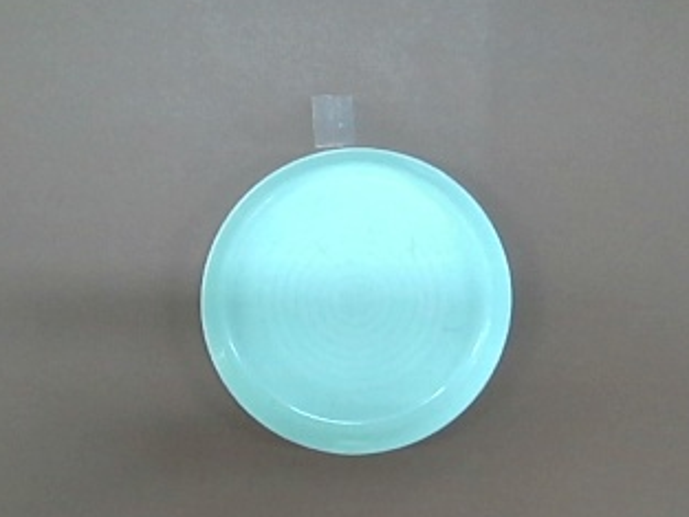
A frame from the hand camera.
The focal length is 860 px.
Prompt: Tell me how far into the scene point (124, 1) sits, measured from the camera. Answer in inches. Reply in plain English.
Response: From the lens, point (124, 1) is about 19.3 inches away.

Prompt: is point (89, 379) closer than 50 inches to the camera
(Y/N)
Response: Y.

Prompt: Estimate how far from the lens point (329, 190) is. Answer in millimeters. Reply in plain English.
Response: Measured from the camera, point (329, 190) is 508 millimeters away.

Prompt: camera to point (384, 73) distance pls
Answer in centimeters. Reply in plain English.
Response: Looking through the camera, point (384, 73) is about 50.4 centimeters away.

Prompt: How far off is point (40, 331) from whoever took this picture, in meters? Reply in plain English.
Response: Point (40, 331) has a depth from the camera of 0.509 meters.

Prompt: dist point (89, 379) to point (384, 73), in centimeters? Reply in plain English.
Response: The vector from point (89, 379) to point (384, 73) has a length of 25.5 centimeters.

